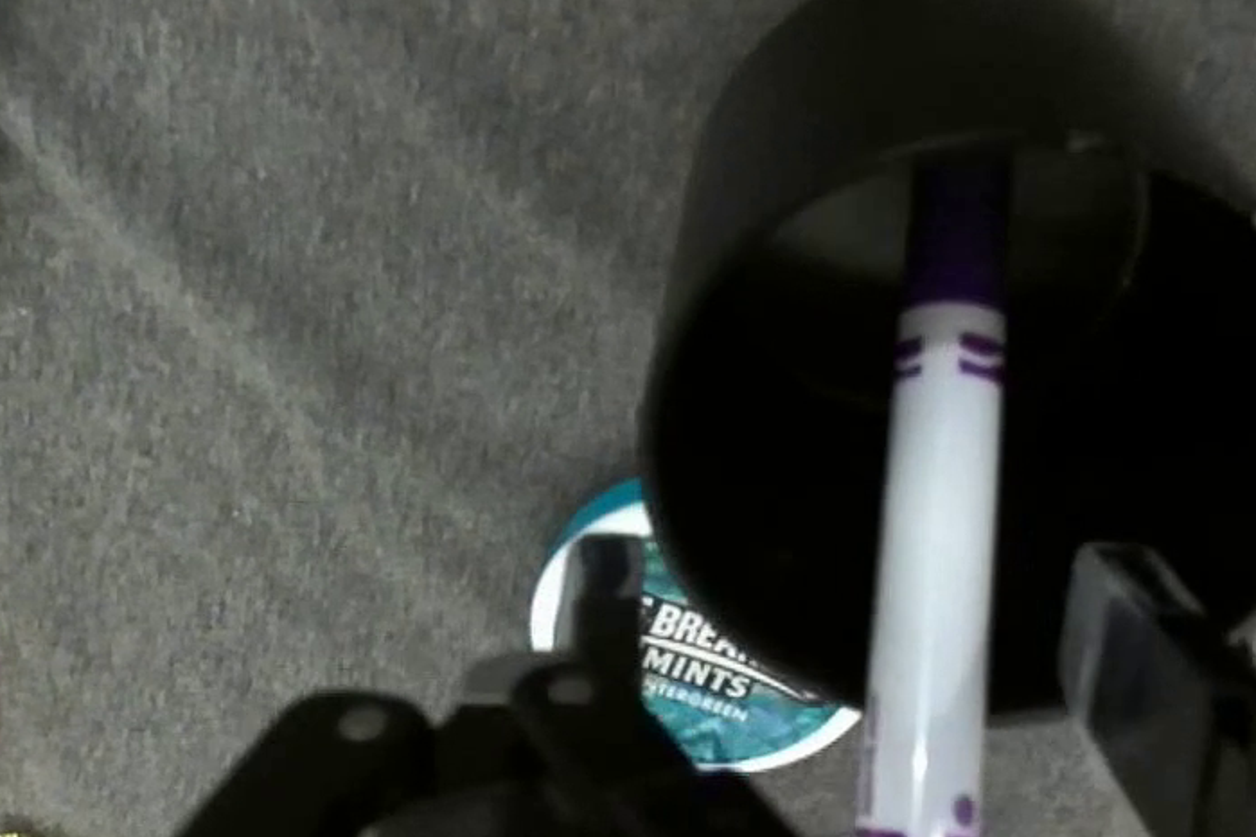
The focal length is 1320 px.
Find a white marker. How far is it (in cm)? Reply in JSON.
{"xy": [942, 482], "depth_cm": 17.5}
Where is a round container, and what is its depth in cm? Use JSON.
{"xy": [1181, 392], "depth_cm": 19.4}
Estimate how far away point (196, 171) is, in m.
0.260
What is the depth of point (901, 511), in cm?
17.7
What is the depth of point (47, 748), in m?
0.358
